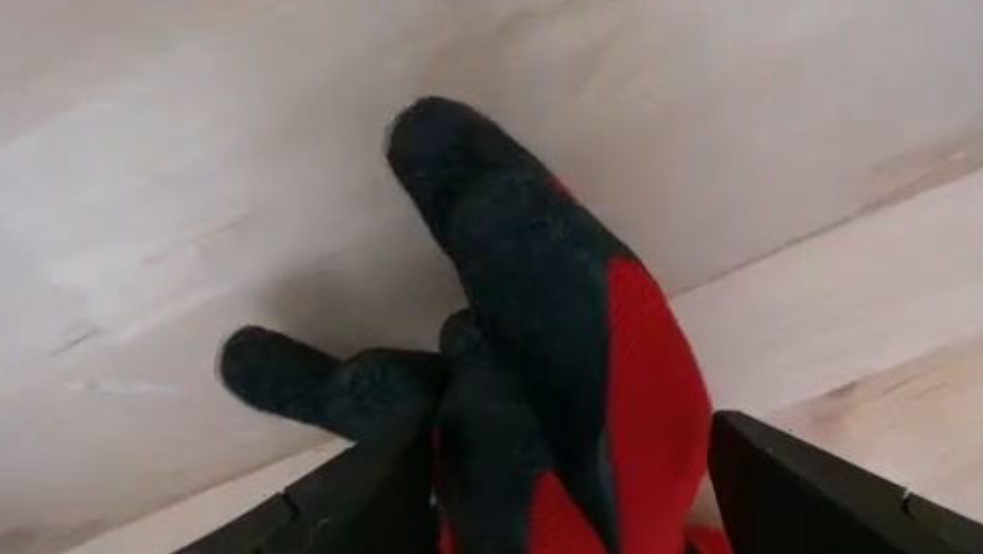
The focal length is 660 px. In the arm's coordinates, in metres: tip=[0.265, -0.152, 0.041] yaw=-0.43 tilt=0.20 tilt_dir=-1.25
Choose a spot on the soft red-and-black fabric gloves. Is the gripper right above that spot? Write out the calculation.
Soft red-and-black fabric gloves: at (552, 428)
Where the gripper would land: (577, 446)
Offset right in the image ≈ -0.006 m
Offset up in the image ≈ 0.013 m
Image right, in the arm's axes = (cos(yaw), sin(yaw)) = (cos(-0.43), sin(-0.43)) = (0.909, -0.417)
Image up, in the arm's axes = (-sin(yaw), cos(yaw)) = (0.417, 0.909)
Move = offset right × image right + offset up × image up = -0.006 × (0.909, -0.417) + 0.013 × (0.417, 0.909) = (0.000, 0.014) m
Target = tip + move = (0.265, -0.152) + (0.000, 0.014) = (0.265, -0.138) m
Length of the move = √(0.000² + 0.014²) = 0.014 m
Lined up (within 0.02 m)? 0.014 < 0.02, so yes
